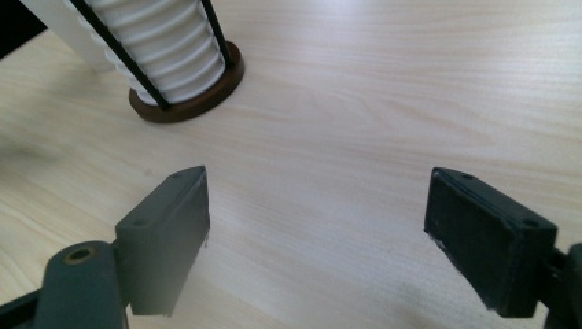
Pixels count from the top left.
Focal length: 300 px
(1) how far is point 444,145 from point 437,209 in real life
a) 18.0 cm b) 9.7 cm c) 5.3 cm
Solution: b)
(2) Would you say point 277,104 sits under 10 cm away from the camera?
a) Yes b) No
Solution: b)
(3) Give the depth of point 444,145 relative to the camera.
a) 10.7 cm b) 6.6 cm c) 28.0 cm d) 17.3 cm
Solution: d)
(4) Give me the difference in range between point 367,28 and point 129,187, the first being farther.
a) 5.0 cm b) 10.7 cm
Solution: a)
(5) Does point 286,144 sit beyond the 31 cm mark from the camera?
a) Yes b) No
Solution: b)
(6) In terms of distance from the camera, does point 437,209 exceed point 467,306?
a) Yes b) No
Solution: b)
